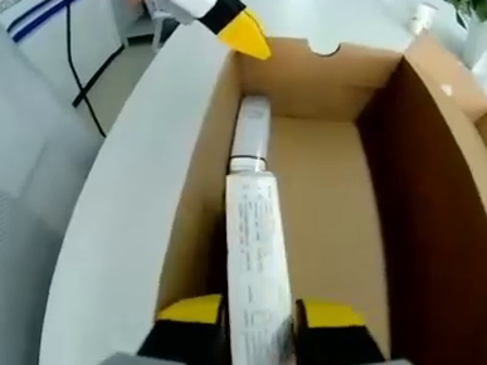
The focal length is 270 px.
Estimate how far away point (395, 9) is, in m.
0.611
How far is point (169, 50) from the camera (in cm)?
37.5
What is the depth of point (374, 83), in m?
0.225
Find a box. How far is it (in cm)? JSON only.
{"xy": [452, 215], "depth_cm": 13.3}
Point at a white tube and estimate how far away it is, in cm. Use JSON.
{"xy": [257, 278], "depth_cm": 10.6}
